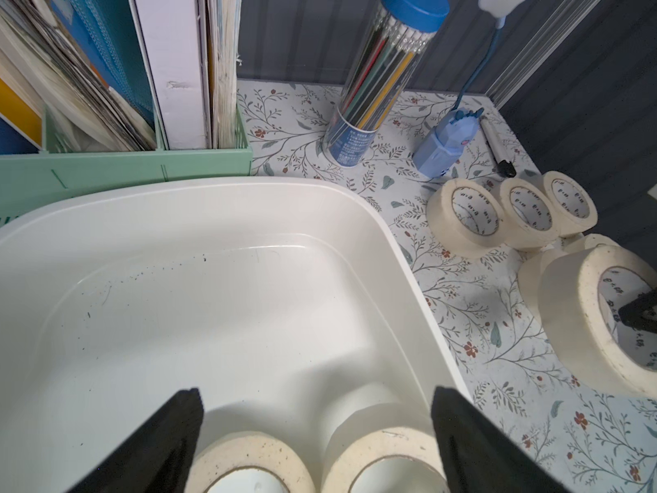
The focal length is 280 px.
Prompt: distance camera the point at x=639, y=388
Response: Approximately 0.23m

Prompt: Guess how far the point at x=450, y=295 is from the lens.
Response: Approximately 0.39m

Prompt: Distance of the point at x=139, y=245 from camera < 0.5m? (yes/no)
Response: Yes

